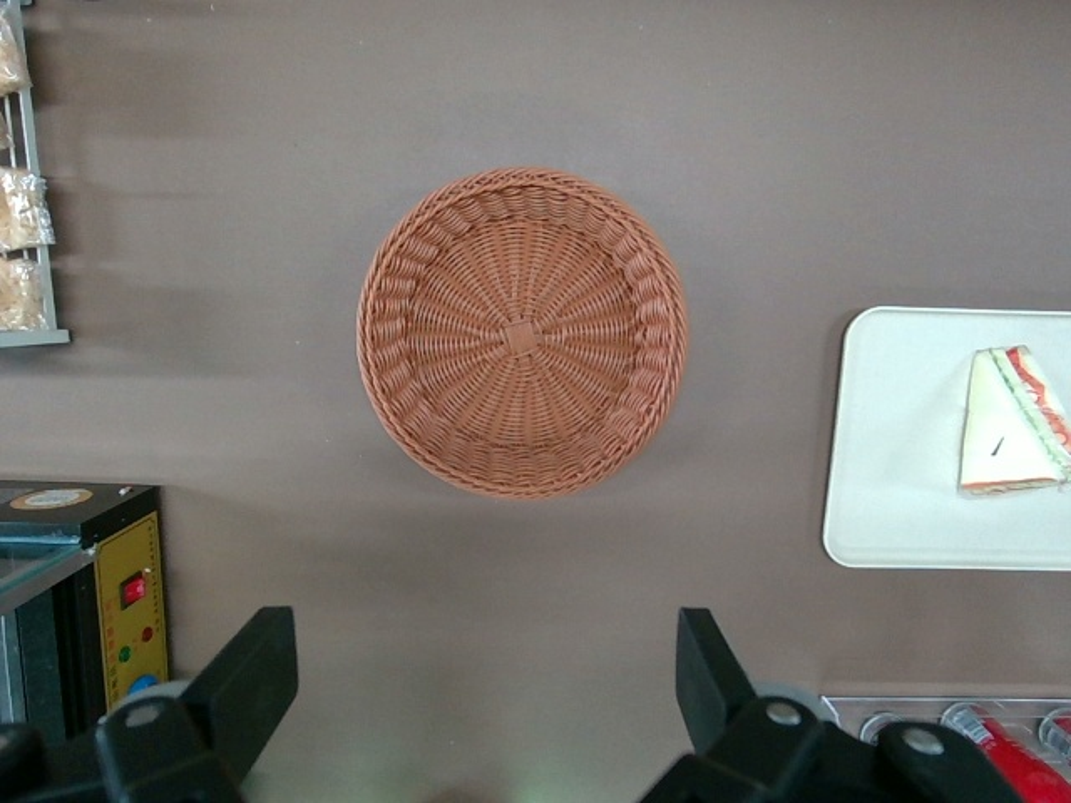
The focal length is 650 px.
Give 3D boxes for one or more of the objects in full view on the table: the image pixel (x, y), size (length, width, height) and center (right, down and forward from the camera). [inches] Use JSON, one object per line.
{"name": "round wicker basket", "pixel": [522, 332], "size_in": [11.2, 11.1, 2.2], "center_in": [-0.4, -2.3, 23.9]}

